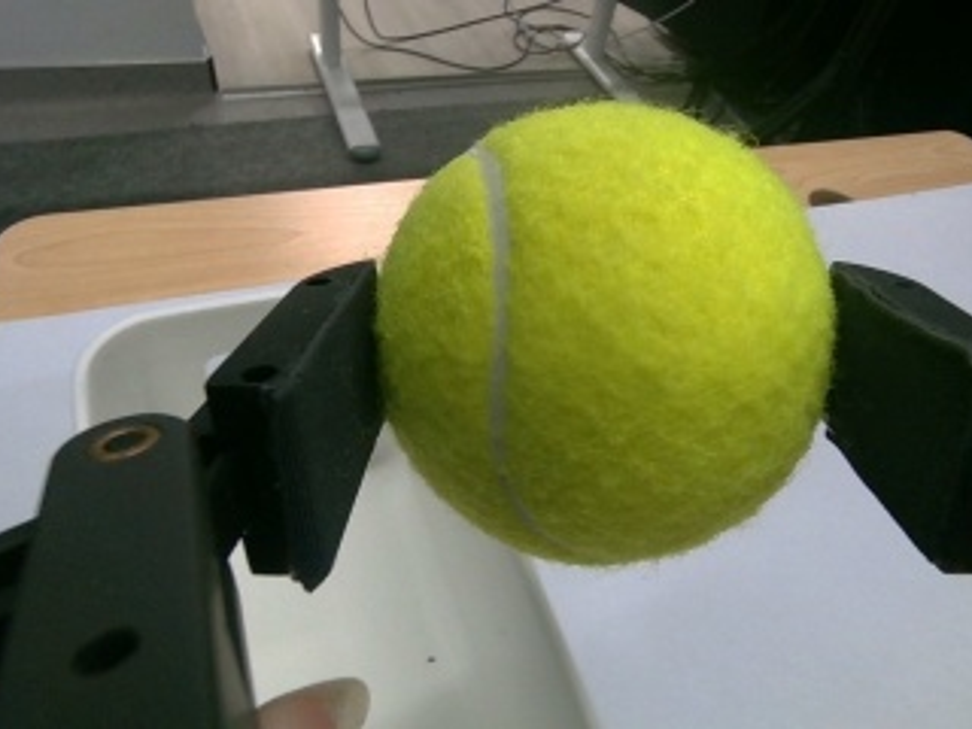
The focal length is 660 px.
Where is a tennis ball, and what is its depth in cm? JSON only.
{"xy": [605, 320], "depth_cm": 7.9}
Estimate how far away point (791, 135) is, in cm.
171.2
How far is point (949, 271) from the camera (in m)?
0.47
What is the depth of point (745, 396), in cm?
8.4
